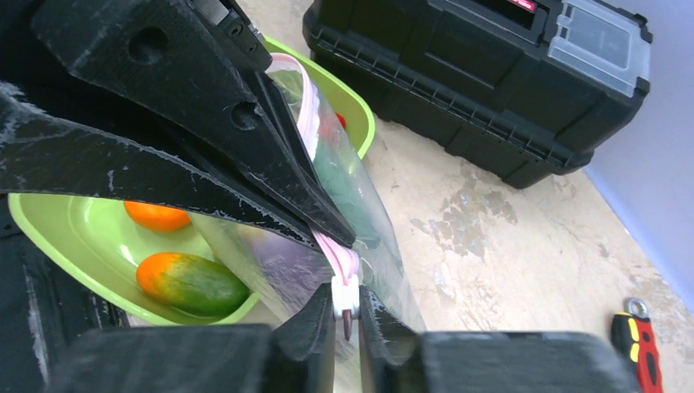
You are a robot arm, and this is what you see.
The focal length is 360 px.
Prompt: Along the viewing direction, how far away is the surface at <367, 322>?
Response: 9.7 cm.

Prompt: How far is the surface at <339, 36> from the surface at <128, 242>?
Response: About 35.9 cm apart.

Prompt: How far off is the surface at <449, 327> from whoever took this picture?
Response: 45.5 cm from the camera.

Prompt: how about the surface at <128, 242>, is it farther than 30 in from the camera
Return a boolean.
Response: false

